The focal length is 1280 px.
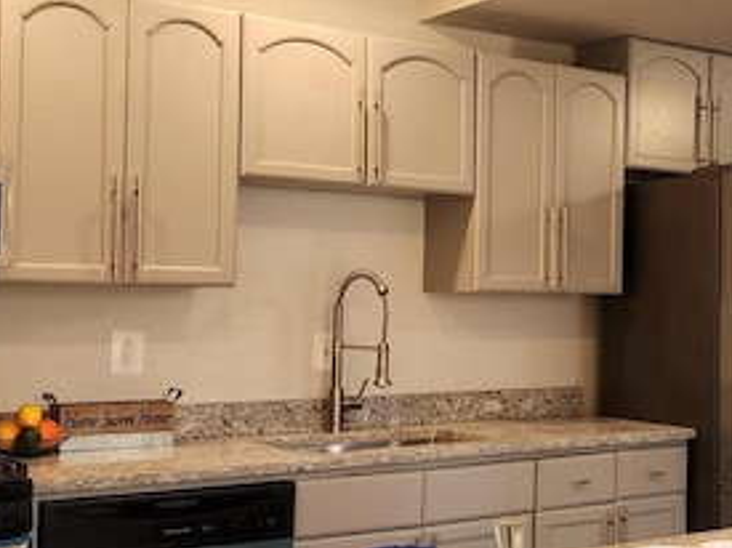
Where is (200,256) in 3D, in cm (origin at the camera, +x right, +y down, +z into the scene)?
(-44, -5, 356)

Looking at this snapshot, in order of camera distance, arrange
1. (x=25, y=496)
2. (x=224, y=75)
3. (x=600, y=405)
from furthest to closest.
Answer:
(x=600, y=405)
(x=224, y=75)
(x=25, y=496)

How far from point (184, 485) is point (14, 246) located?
2.40ft

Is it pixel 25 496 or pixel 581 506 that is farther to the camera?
pixel 581 506

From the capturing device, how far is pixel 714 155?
446cm

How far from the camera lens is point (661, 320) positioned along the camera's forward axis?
416 centimetres

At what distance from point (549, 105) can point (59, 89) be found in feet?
5.14

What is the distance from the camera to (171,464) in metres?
3.27

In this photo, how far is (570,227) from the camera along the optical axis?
4158 mm

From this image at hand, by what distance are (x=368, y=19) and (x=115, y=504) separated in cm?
181

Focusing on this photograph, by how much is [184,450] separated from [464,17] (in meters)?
1.66

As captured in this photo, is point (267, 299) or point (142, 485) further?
point (267, 299)

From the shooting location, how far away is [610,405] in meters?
4.44

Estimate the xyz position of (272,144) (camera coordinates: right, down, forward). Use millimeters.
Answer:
(-259, -366, 3664)

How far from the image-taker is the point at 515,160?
4.06 m

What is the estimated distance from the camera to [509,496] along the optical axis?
3673 millimetres

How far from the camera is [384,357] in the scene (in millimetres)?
4124

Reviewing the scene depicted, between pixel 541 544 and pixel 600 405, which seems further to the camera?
pixel 600 405

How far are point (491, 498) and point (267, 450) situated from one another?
25.2 inches

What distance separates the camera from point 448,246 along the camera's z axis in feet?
13.6

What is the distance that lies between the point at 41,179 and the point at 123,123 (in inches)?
10.1

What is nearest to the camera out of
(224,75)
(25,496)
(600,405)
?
(25,496)

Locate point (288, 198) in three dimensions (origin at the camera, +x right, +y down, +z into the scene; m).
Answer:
(-0.23, -0.24, 4.02)
